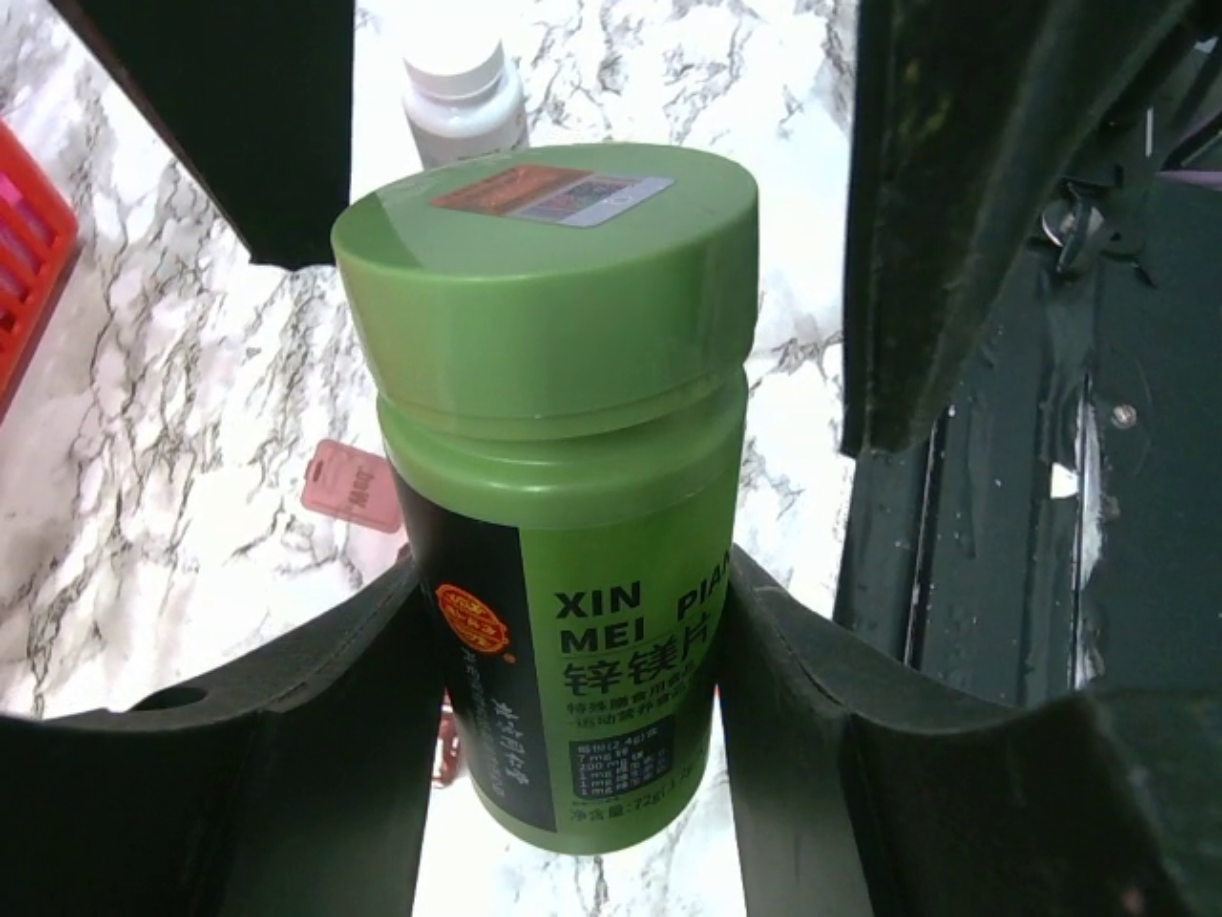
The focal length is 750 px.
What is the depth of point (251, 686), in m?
0.079
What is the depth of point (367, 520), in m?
0.284
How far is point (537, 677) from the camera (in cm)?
10.2
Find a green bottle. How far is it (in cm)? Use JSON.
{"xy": [554, 297], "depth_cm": 6.9}
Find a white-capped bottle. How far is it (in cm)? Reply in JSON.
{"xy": [464, 100], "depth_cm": 29.2}
